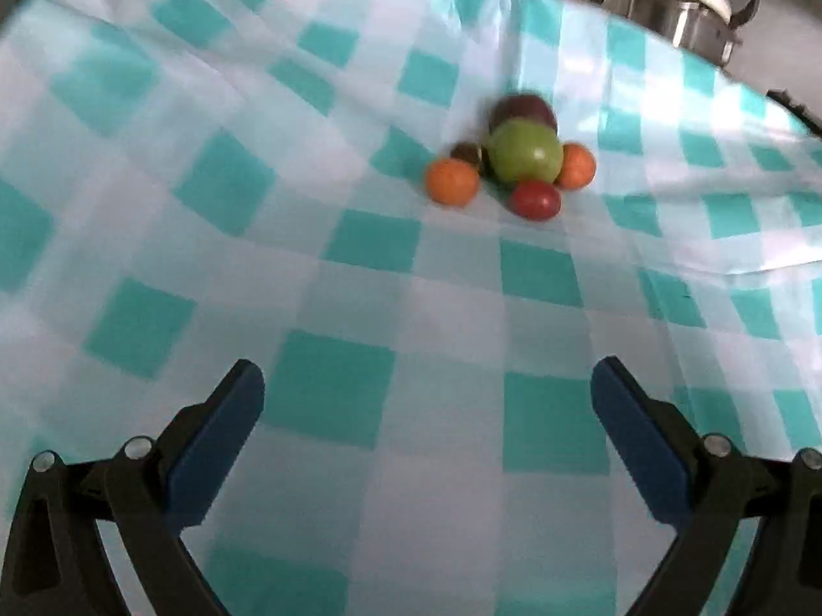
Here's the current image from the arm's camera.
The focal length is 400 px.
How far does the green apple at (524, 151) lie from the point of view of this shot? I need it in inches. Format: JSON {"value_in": 11.8}
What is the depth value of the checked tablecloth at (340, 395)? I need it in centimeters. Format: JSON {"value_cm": 17.2}
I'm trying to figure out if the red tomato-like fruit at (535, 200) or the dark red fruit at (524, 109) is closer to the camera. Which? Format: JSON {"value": "red tomato-like fruit"}
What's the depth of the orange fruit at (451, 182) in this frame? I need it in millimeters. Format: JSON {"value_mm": 283}
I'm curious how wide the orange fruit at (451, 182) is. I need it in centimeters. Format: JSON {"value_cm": 4.2}
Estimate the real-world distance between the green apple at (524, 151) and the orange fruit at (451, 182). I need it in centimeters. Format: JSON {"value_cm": 6.8}
